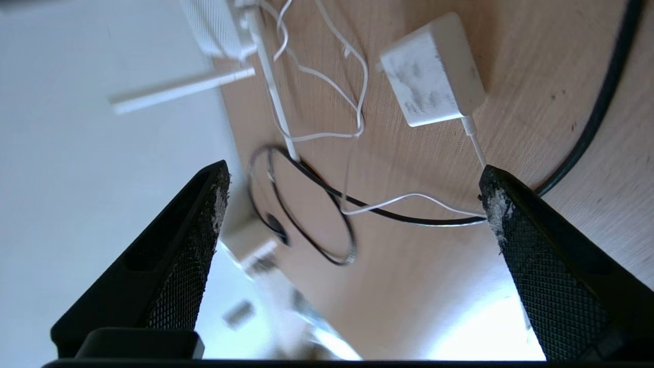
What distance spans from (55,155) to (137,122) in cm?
10.3

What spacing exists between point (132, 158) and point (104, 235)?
14.7cm

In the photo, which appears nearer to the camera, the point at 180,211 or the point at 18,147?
the point at 180,211

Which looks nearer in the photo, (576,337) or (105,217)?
(576,337)

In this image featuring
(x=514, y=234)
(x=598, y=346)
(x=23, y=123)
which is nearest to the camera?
(x=598, y=346)

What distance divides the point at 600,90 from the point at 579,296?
0.149 meters

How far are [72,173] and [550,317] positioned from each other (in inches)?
21.20

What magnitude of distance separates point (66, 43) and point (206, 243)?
407 millimetres

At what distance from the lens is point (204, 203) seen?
9.3 centimetres

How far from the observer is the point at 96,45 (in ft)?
1.248

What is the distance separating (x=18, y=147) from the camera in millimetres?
387

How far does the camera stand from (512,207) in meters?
0.096

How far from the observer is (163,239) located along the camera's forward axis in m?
0.081

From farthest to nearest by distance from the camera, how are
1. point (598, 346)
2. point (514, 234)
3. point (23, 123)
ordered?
point (23, 123) → point (514, 234) → point (598, 346)

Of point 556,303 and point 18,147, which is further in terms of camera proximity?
point 18,147

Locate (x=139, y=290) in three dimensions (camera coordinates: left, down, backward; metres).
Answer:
(0.038, 0.020, -0.066)

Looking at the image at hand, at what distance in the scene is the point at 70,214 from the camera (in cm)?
47.2

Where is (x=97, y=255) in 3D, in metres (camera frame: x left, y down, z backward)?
(0.380, 0.111, -0.543)

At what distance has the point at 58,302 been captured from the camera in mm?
547

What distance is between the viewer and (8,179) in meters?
0.399

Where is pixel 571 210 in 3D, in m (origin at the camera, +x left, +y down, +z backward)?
(-0.161, 0.015, -0.217)

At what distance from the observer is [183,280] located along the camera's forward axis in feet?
0.256

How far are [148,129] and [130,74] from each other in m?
0.081
